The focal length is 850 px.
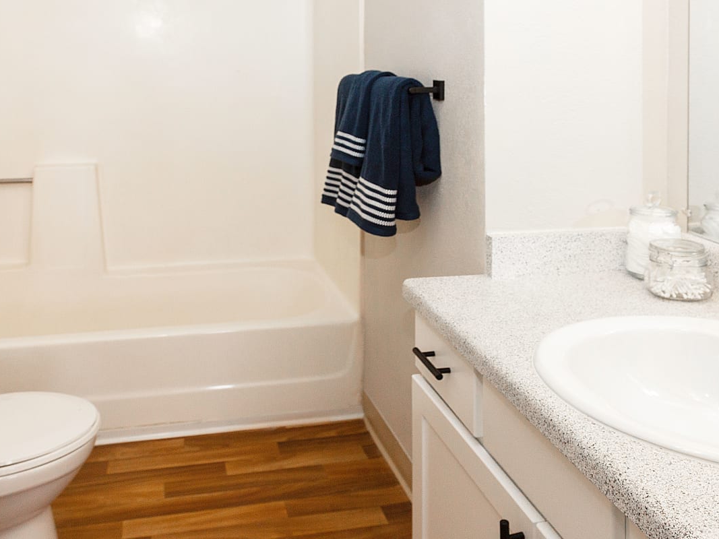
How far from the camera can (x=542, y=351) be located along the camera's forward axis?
45.4 inches

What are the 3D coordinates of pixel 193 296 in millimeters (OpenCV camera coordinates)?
(-675, 111, 3461)

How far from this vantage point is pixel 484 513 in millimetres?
1218

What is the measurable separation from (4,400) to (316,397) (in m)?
1.11

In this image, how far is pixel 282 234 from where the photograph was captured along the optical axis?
3.63 meters

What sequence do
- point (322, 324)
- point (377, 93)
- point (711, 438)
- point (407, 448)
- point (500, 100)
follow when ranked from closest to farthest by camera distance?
point (711, 438)
point (500, 100)
point (377, 93)
point (407, 448)
point (322, 324)

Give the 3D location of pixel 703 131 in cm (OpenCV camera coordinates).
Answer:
(65, -26, 162)

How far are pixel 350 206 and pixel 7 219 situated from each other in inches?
69.8

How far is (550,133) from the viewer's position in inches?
66.2

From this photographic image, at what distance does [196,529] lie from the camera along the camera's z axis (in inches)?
88.4

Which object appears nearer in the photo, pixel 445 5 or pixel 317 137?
pixel 445 5

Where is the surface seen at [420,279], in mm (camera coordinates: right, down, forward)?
(116, 18, 1622)

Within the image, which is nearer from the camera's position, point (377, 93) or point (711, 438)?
point (711, 438)

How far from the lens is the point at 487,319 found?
4.45 ft

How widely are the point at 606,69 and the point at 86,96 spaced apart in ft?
7.45

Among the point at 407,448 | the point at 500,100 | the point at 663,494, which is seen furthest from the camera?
the point at 407,448

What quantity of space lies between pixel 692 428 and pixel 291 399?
186cm

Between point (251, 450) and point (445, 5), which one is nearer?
point (445, 5)

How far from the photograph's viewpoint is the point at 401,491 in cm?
246

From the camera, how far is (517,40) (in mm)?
1636

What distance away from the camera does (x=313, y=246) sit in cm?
366

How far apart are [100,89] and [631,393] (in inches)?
106

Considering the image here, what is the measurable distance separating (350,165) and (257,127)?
4.63ft
